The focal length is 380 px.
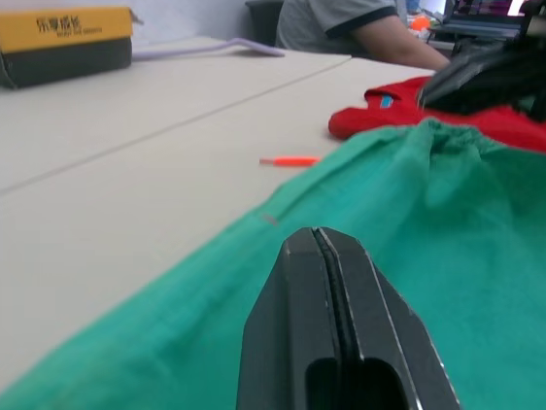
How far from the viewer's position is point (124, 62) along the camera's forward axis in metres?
0.57

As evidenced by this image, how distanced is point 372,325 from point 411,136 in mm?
181

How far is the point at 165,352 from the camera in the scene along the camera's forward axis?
0.376ft

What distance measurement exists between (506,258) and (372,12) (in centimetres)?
87.0

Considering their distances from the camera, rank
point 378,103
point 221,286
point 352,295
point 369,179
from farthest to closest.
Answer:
point 378,103 → point 369,179 → point 221,286 → point 352,295

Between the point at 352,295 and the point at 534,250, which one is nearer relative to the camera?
the point at 352,295

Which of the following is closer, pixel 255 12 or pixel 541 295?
pixel 541 295

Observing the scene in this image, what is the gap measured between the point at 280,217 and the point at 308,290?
123 millimetres

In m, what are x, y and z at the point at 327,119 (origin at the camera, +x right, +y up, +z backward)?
(0.060, 0.094, -0.418)

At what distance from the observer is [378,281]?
7.0 cm

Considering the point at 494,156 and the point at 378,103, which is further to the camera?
the point at 378,103

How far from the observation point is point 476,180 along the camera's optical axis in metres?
0.21

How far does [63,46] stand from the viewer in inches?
18.95

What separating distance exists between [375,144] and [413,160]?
0.03 m

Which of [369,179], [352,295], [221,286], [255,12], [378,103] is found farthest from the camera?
[255,12]

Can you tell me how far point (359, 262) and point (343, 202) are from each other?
11.5cm

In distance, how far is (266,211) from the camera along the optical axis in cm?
20.1

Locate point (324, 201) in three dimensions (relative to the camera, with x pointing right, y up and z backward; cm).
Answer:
(2.6, 0.2, -19.1)

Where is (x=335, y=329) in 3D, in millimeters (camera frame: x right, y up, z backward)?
(10, -20, -61)

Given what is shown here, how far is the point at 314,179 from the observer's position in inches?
8.41

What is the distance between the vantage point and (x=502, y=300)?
157 mm

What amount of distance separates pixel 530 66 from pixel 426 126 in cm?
6.1

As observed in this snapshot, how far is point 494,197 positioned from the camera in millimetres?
203
